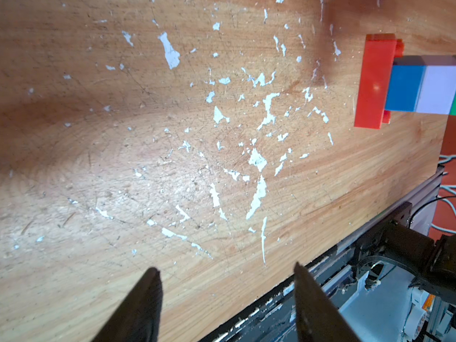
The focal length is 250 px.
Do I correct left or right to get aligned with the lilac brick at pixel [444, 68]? Right!
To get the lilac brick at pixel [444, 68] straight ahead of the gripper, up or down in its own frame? It's up.
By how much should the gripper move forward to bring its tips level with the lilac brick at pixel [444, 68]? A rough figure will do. I'd say 0.11 meters.
